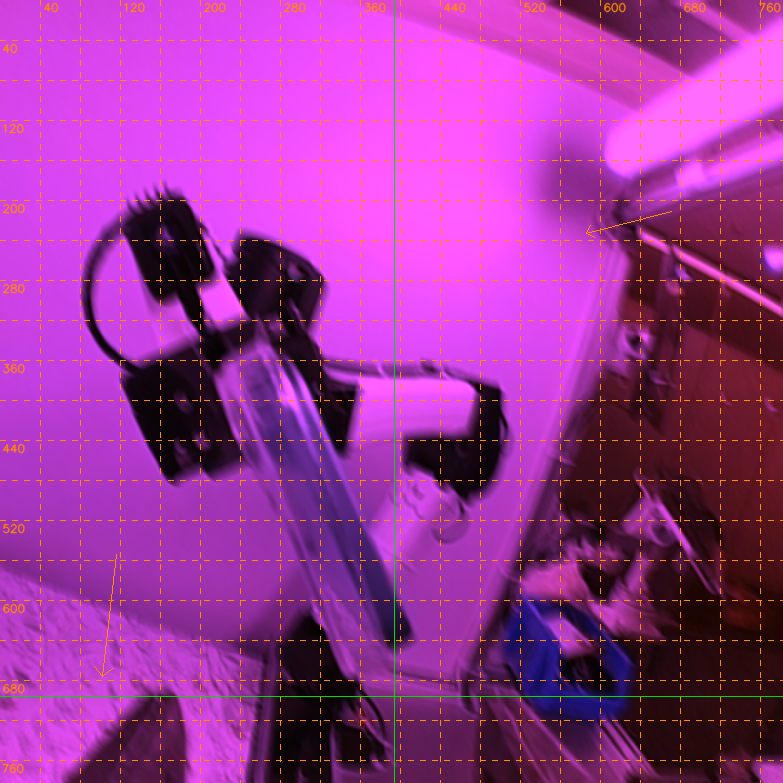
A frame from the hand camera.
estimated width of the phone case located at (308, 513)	1.5 centimeters
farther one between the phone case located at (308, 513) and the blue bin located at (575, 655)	the blue bin
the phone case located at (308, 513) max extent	7.1 centimeters
